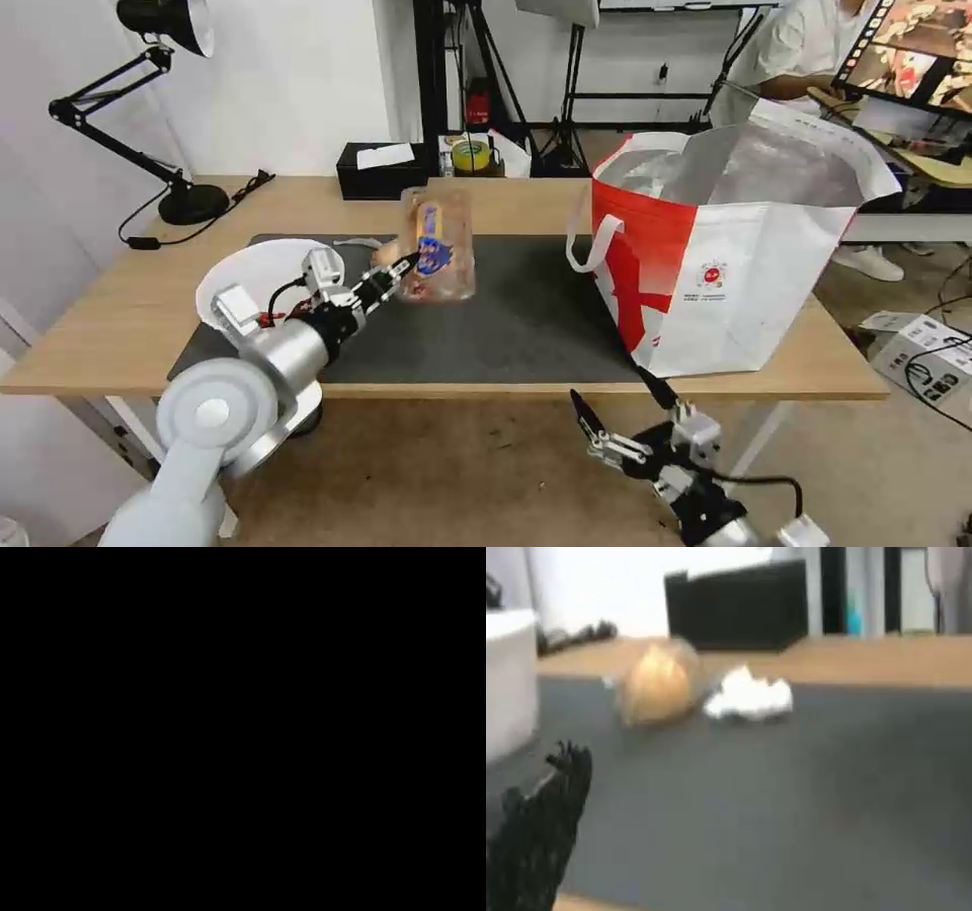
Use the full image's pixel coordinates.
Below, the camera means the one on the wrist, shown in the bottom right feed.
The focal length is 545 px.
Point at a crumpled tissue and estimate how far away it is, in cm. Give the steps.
Location: (748, 697)
Endpoints: (747, 720), (749, 669)
Apparent span = √((749 − 747)² + (720 − 669)²) = 51 px
Real span ≈ 5.4 cm
Depth = focal length × real span ÷ apparent span = 545 × 5.4 ÷ 51 = 57.7 cm
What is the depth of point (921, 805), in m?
0.360
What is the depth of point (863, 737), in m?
0.474
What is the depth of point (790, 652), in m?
0.816
